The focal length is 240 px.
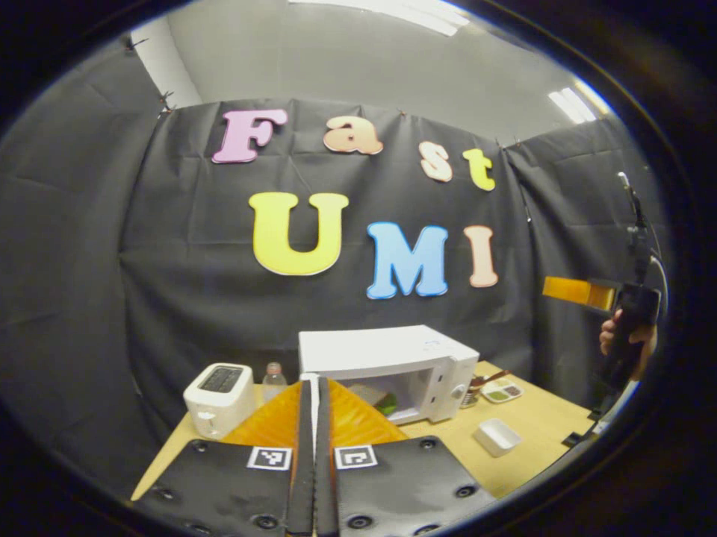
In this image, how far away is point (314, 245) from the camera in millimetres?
826

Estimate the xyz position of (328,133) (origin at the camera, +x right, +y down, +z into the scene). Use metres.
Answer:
(-0.099, -0.651, 0.862)

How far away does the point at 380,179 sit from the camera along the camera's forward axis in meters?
0.915

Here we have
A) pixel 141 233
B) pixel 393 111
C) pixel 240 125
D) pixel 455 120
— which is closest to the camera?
pixel 141 233

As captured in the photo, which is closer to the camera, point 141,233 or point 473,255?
point 141,233

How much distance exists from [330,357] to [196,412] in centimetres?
33.5

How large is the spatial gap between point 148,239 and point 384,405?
3.177 ft

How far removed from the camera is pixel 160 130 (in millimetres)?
591

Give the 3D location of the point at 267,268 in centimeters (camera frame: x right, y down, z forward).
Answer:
(-29.7, -0.2, 74.4)

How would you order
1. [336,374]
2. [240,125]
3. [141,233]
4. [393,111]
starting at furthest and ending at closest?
[393,111], [240,125], [141,233], [336,374]

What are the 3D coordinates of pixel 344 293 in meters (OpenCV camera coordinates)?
(-0.048, 0.101, 0.842)

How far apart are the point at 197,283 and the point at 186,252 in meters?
0.127

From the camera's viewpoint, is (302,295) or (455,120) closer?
(302,295)

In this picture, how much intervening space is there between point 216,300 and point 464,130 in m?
1.522

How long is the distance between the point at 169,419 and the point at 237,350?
0.532 m

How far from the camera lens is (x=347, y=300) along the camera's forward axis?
0.844 m

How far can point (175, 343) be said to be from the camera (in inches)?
23.69

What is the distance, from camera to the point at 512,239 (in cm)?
110.6

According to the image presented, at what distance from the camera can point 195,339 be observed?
630mm

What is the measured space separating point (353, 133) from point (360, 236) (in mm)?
537

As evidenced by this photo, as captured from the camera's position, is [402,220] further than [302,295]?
Yes

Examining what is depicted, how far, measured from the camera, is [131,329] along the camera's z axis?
52.4 centimetres

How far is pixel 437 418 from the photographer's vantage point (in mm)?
528
